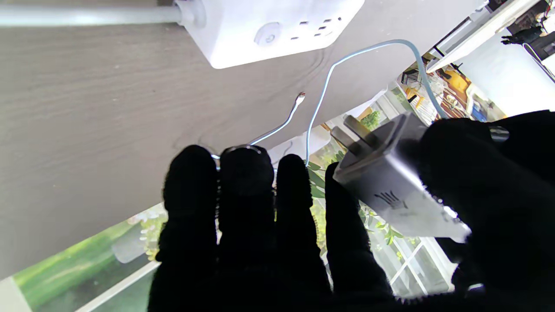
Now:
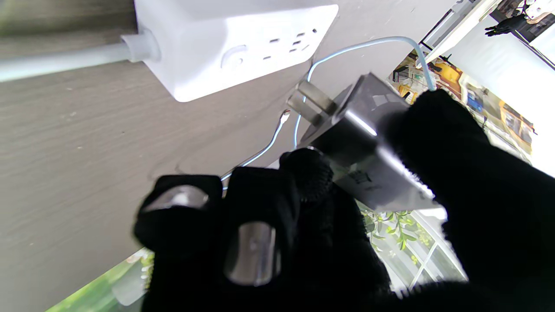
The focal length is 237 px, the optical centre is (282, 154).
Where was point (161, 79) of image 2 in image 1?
[201, 45]
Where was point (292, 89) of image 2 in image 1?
[309, 74]
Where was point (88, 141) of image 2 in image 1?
[123, 95]
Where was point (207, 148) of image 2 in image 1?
[220, 121]
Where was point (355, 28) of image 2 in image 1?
[374, 23]
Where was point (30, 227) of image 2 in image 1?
[57, 169]
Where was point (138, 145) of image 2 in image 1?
[162, 106]
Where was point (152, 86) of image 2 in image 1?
[186, 52]
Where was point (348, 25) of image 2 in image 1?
[368, 19]
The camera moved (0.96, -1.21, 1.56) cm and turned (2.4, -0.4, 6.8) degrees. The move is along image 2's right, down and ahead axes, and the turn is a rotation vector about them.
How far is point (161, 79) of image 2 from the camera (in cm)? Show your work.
In image 1: (201, 45)
Lens distortion: small
With the camera's turn undone = (201, 45) rotated by (-2.4, 0.4, -6.8) degrees = (193, 67)
Shift in x = 193 - 161 = 32 px
Pixels from centre = 193 - 282 = -89 px
Depth = (focal length * move right - pixels from centre * move ahead) / shift = (237 * 0.96 - (-89) * 1.56) / 32 = (227.52 - (-138.84)) / 32 = 366.36 / 32 = 11.4 cm
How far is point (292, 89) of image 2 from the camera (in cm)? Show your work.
In image 1: (309, 74)
Lens distortion: small
With the camera's turn undone = (309, 74) rotated by (-2.4, 0.4, -6.8) degrees = (301, 82)
Shift in x = 301 - 292 = 9 px, too small to triangulate
Depth by eye ≈ 30.7 cm
